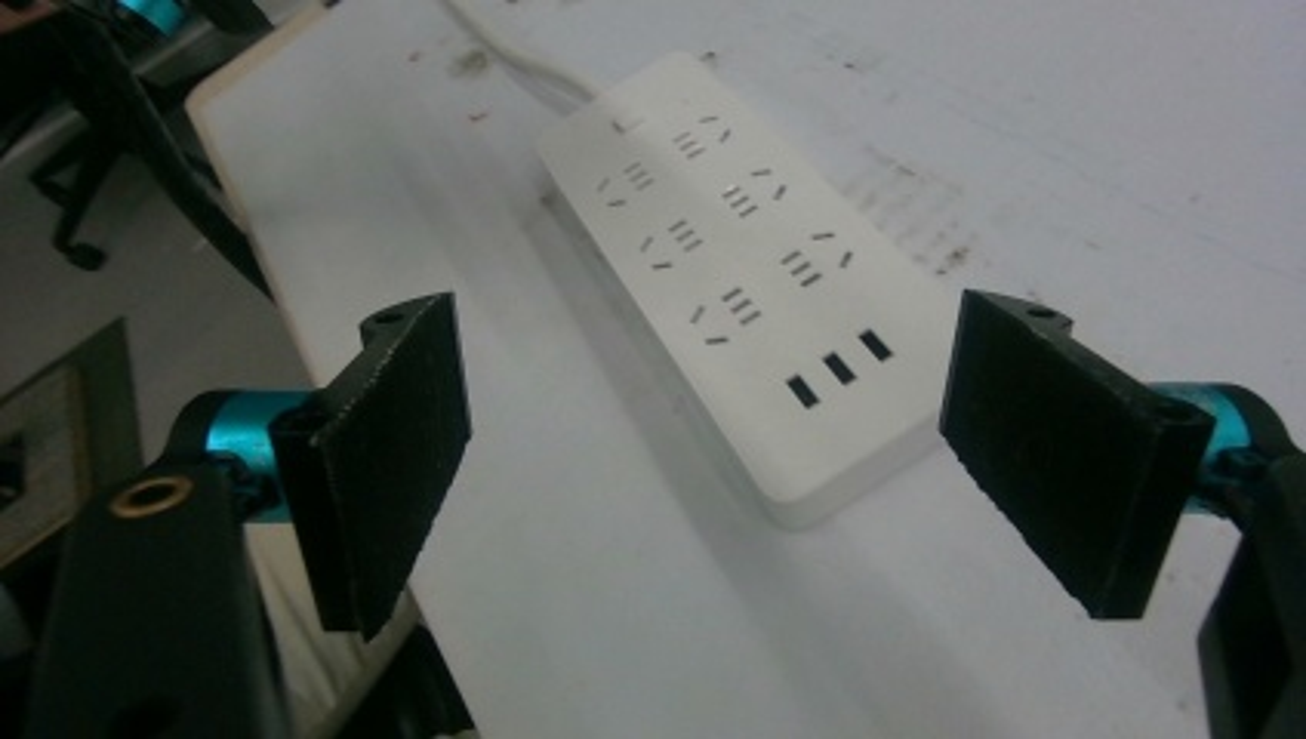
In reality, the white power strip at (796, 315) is 8.5 centimeters wide.
